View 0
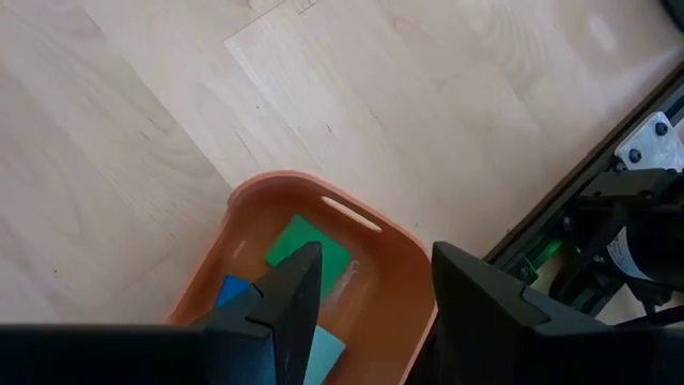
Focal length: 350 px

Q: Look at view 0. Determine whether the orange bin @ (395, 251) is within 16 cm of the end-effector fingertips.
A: yes
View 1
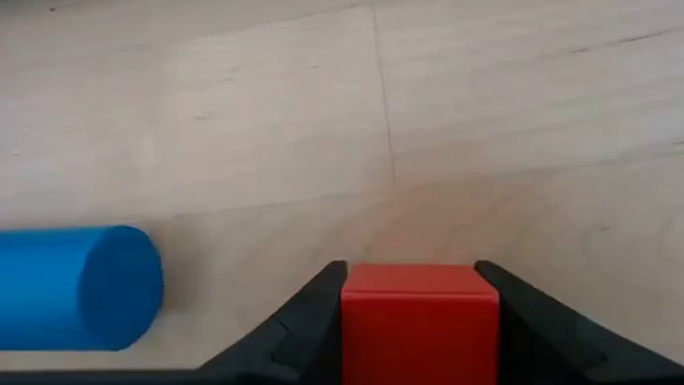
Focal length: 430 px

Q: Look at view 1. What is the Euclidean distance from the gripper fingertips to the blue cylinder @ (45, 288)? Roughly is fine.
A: 8 cm
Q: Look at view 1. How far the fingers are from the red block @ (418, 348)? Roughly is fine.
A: 4 cm
